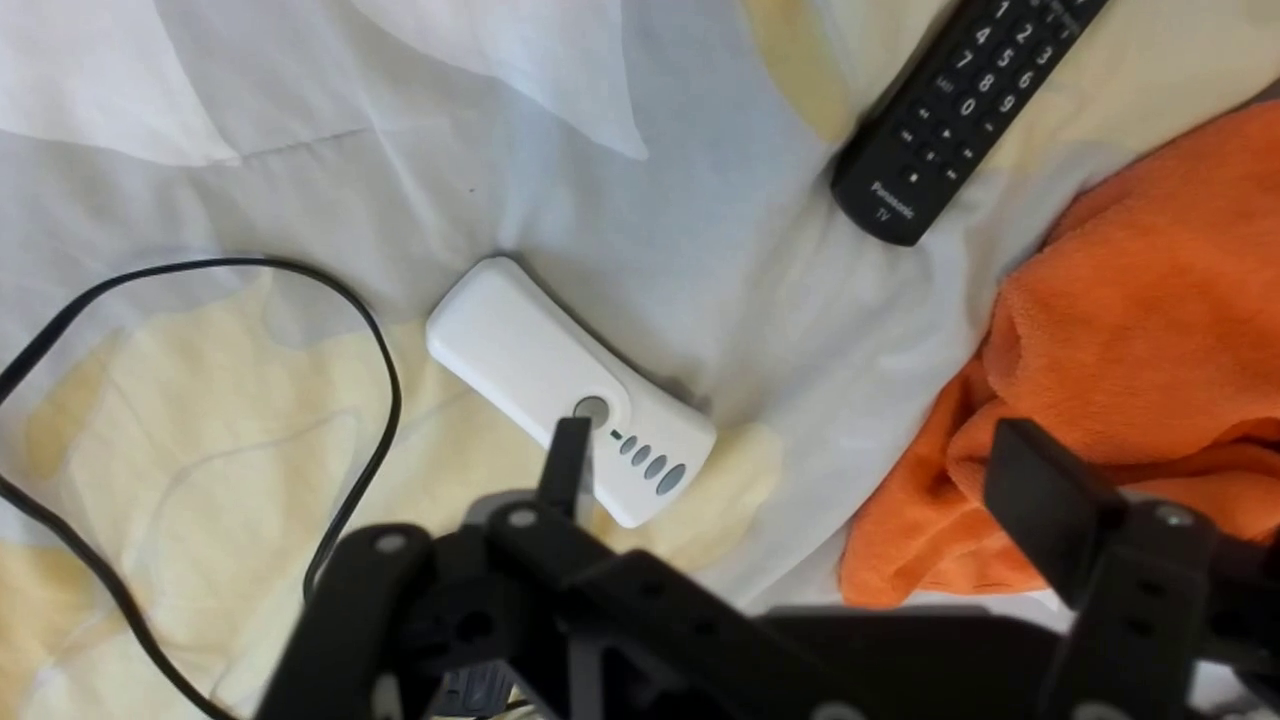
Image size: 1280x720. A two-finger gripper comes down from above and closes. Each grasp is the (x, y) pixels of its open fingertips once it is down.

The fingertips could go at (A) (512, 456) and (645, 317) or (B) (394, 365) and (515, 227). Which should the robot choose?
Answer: A

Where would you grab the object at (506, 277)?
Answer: [[526, 443], [631, 331]]

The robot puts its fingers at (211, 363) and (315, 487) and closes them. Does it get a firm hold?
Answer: No

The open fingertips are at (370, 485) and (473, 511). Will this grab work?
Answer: No

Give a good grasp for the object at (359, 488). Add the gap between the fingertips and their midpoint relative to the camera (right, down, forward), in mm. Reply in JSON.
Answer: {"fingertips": [[346, 424], [417, 442]], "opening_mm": 28, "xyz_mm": [-106, 29, 296]}

